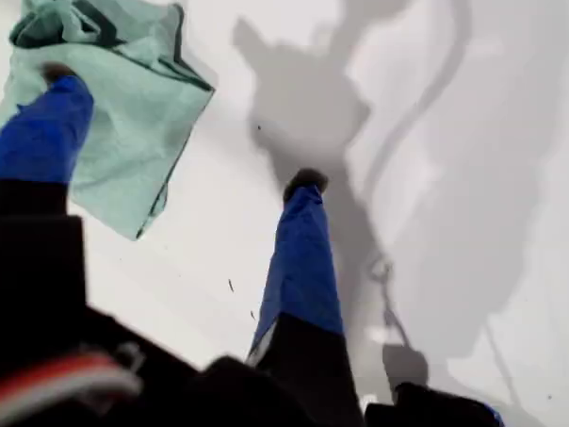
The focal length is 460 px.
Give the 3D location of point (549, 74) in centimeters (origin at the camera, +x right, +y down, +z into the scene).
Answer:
(15.4, -8.1, 27.1)

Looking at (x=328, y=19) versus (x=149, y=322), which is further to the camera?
(x=149, y=322)

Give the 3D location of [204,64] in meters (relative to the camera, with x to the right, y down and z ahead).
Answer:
(-0.055, -0.104, 0.322)

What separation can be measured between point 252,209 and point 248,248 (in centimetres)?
3.2

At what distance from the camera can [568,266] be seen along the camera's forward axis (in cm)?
29.7

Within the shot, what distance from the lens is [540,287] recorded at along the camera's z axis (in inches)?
12.01

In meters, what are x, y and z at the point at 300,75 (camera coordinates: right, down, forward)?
(0.011, -0.092, 0.308)

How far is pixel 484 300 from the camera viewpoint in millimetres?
317

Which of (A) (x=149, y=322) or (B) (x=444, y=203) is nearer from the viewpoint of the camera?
(B) (x=444, y=203)

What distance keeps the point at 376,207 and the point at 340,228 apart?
0.03 meters

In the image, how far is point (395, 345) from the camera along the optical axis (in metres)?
0.34

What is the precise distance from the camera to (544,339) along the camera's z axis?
0.31 meters

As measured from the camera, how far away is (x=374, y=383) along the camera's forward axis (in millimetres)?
357

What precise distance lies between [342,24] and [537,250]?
0.626 ft

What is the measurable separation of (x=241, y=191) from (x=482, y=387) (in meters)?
0.22

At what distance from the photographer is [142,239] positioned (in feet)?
1.24

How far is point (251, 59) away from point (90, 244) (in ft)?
0.70

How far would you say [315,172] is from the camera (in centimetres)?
32.3

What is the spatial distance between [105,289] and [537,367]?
34.4cm

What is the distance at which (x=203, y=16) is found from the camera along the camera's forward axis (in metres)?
0.31
